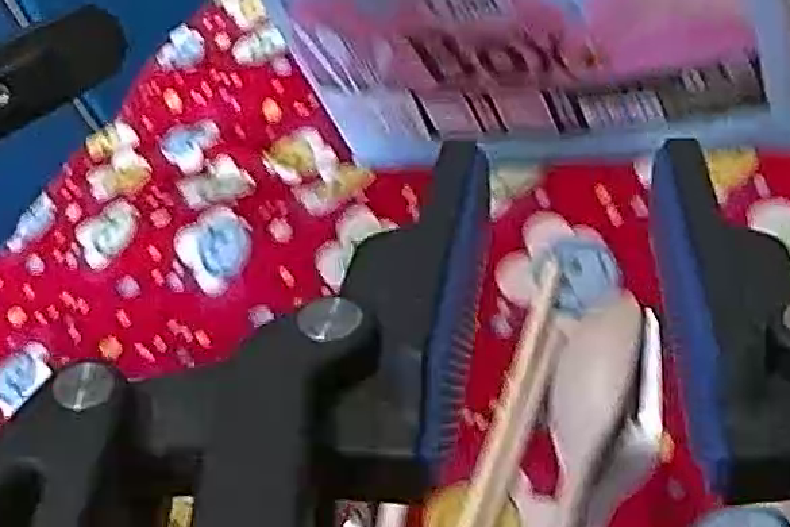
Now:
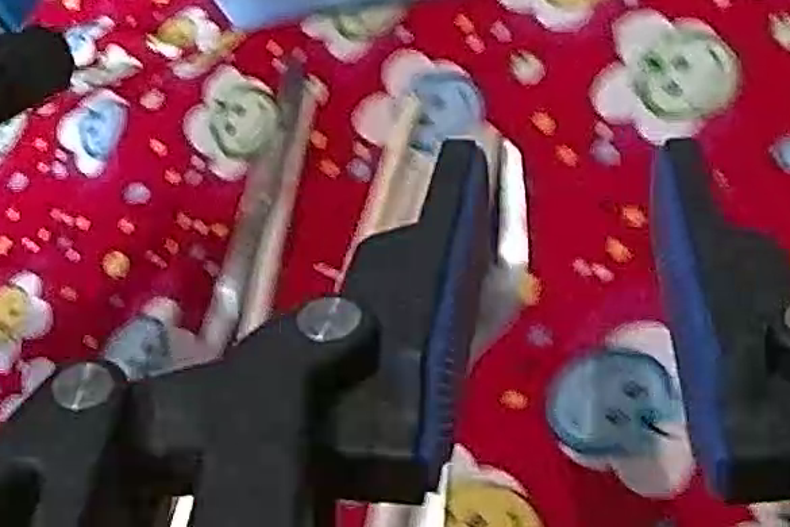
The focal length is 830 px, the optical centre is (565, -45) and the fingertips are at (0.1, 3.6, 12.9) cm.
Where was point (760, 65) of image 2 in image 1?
out of view
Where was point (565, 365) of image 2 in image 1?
[700, 516]
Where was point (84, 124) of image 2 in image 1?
[203, 242]
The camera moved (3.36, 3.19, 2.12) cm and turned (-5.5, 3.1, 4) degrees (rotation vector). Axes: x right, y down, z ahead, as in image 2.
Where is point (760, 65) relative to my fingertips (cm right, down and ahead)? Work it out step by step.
Match in image 1: out of view, so can't triangulate
Depth by eye ≈ 20.7 cm
Right of the camera = (x - centre x) * depth / focal length = (760 - 565) * 20.7 / 830 = 4.9 cm
Down from the camera = (y - centre y) * depth / focal length = (65 - (-45)) * 20.7 / 830 = 2.7 cm
Offset = (right, down, depth) - fingertips = (4.9, 2.7, 20.7) - (0.1, 3.6, 12.9) = (4.8, -0.9, 7.8) cm
Between the fingers? no
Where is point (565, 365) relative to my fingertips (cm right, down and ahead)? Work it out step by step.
Match in image 1: (700, 516)
Lens distortion: too large to triangulate
Depth by eye ≈ 16.7 cm
Right of the camera ≈ 0.0 cm
Down from the camera ≈ 9.0 cm
Offset = (right, down, depth) - fingertips = (0.0, 9.0, 16.7) - (0.1, 3.6, 12.9) = (-0.1, 5.4, 3.8) cm
Between the fingers? no
